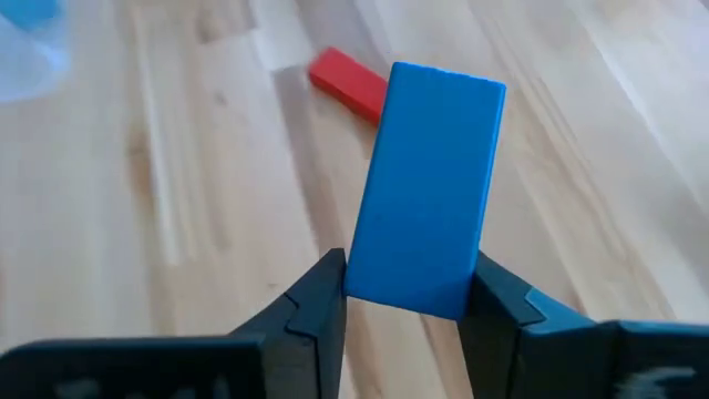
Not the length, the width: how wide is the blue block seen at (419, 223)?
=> 3cm
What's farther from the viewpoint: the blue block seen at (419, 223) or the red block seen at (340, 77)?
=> the red block
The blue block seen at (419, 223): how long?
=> 6cm
